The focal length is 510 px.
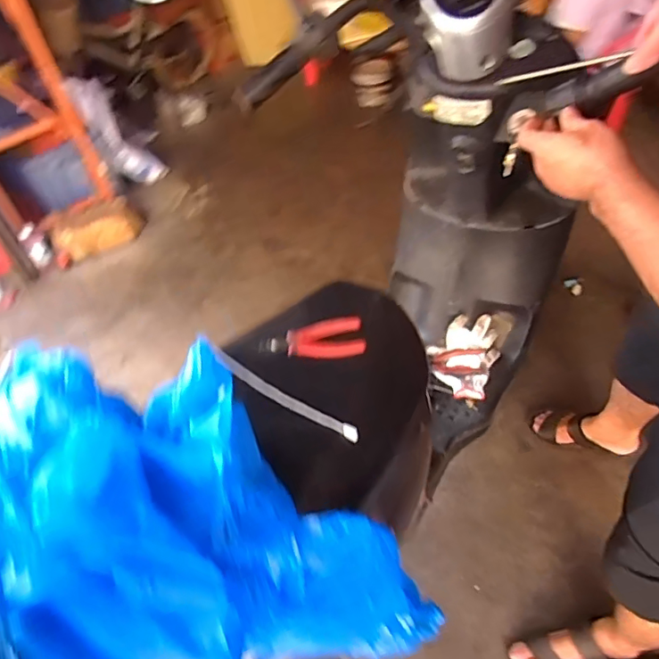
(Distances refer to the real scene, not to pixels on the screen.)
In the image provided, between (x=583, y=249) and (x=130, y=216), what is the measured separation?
186.3 cm

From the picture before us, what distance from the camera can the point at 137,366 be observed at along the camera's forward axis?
1763 mm

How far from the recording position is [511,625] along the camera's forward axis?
3.509 ft

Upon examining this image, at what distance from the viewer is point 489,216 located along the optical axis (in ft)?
3.460

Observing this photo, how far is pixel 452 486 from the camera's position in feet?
4.291

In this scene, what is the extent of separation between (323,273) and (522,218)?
100.9 centimetres

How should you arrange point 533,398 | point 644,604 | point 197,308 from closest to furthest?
point 644,604
point 533,398
point 197,308

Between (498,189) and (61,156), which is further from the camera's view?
(61,156)

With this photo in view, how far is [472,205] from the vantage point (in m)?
1.024

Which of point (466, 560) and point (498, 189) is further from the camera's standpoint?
point (466, 560)

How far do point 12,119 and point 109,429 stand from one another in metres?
2.237

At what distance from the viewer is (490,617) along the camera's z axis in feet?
3.565

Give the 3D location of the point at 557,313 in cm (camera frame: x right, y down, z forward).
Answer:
(74.9, -5.2, 169.1)

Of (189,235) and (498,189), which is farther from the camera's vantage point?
(189,235)

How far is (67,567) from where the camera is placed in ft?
1.080

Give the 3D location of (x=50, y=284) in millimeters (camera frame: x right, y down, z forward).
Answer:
(-1213, -197, 2198)

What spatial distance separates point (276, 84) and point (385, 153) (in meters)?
2.191

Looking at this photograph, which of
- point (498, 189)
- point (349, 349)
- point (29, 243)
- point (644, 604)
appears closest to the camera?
point (349, 349)

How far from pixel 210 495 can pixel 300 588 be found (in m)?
0.104

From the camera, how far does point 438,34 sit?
755 millimetres

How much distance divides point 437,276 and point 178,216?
1.568 meters

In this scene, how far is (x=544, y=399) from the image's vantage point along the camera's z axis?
1.481 meters

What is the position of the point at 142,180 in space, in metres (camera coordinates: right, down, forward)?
(-0.983, -0.781, 2.672)
